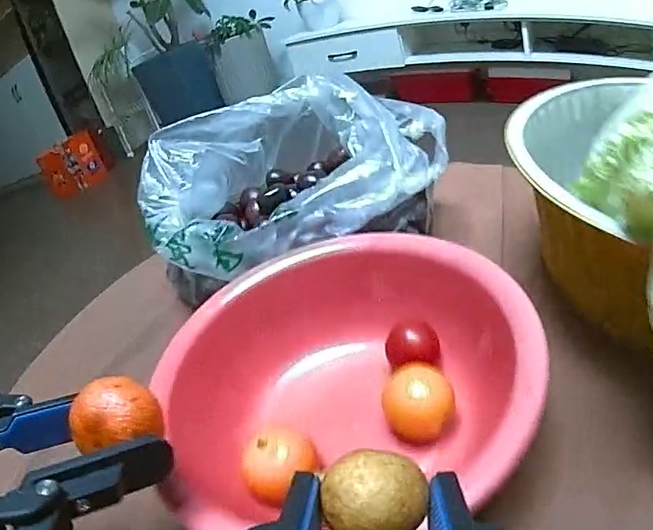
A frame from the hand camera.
In three-dimensional space, how far apart are the surface at <223, 513> and the surface at <31, 78>?

366.3 centimetres

Find a round tan fruit. Give the pixel, then the depth in centimeters.

<373, 503>, 10.1 centimetres

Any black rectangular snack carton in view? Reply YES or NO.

NO

In three-dimensional space, how far apart are the surface at <133, 508> and the orange fruit seen at <418, 401>?

18.0 centimetres

What distance separates the surface at <71, 82> from the red cherry tomato seen at <412, 343>?

328.9 centimetres

